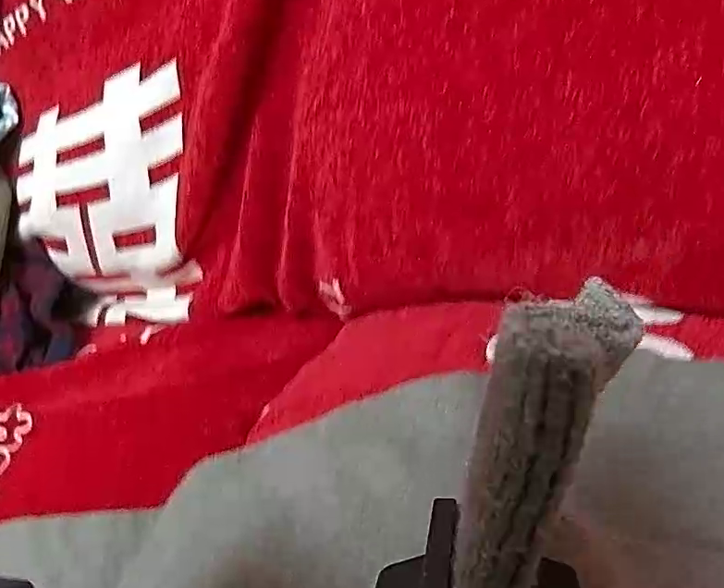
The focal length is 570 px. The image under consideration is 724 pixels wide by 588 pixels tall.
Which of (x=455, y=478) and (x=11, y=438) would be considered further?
(x=11, y=438)

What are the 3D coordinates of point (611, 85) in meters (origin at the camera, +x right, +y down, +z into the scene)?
(0.132, -0.121, 0.281)

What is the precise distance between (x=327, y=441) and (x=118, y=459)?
203 mm

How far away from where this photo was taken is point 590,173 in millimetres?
309

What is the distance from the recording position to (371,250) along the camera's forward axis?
0.433 metres

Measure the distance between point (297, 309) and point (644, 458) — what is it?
351mm

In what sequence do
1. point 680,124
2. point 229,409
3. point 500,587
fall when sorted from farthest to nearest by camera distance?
point 229,409 > point 680,124 > point 500,587

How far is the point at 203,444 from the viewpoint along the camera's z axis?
16.78 inches

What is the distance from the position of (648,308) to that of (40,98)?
726 mm

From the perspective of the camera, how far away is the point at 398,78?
354 millimetres

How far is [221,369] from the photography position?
1.646 feet

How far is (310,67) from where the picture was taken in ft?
1.341

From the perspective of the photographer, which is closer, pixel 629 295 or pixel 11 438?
pixel 629 295

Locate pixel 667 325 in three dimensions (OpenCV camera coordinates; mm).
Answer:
(202, 17, 341)

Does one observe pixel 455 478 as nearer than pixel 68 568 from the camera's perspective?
Yes

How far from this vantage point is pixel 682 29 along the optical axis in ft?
0.816

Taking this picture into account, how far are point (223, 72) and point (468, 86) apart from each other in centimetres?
20.9

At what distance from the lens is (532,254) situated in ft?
1.197

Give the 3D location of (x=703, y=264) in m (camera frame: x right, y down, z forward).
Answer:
(0.206, -0.023, 0.304)

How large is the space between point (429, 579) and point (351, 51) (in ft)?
1.183

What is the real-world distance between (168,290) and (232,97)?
238 mm

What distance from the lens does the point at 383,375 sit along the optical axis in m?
0.398

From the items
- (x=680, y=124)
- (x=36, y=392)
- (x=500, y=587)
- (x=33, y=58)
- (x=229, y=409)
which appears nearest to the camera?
(x=500, y=587)
